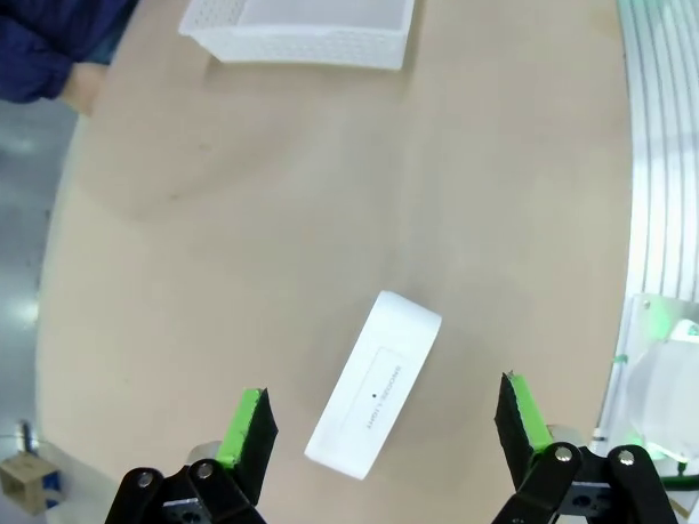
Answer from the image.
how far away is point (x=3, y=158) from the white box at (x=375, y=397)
2321 millimeters
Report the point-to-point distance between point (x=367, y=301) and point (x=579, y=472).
274 millimeters
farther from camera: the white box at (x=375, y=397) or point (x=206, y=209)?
point (x=206, y=209)
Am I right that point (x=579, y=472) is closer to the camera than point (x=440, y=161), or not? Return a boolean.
true
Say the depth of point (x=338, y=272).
357 millimeters
